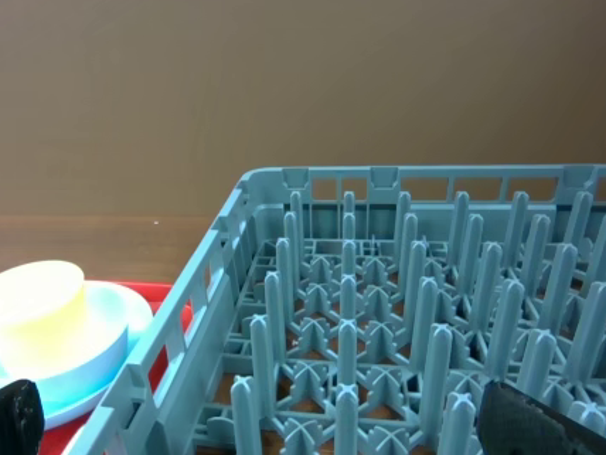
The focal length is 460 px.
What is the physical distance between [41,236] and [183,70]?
303 millimetres

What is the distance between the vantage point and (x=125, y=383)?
221mm

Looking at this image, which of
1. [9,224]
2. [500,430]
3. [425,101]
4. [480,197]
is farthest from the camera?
[9,224]

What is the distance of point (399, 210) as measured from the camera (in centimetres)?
48.1

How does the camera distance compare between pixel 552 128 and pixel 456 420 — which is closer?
pixel 456 420

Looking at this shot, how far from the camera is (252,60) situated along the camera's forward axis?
0.562 metres

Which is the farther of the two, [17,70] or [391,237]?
[17,70]

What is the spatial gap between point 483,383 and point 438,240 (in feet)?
0.673

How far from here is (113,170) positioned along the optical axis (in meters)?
0.635

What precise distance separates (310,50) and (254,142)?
134 millimetres

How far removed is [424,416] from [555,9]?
18.27 inches

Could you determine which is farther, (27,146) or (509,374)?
(27,146)

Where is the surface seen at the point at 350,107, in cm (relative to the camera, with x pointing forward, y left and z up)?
(57.9, -5.7, 14.9)

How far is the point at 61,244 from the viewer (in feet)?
1.927

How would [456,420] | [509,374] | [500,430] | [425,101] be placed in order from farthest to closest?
[425,101] → [509,374] → [456,420] → [500,430]

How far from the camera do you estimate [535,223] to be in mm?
416

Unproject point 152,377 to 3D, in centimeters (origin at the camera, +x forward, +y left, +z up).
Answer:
(27.3, 9.3, -9.2)

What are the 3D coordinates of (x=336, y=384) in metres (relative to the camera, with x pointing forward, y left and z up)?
(0.336, -0.024, -0.115)

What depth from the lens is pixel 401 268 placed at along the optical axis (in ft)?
1.463

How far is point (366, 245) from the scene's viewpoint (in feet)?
1.648

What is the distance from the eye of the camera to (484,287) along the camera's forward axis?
36.9cm

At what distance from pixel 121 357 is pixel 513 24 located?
0.526m

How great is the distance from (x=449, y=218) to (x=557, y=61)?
0.737ft
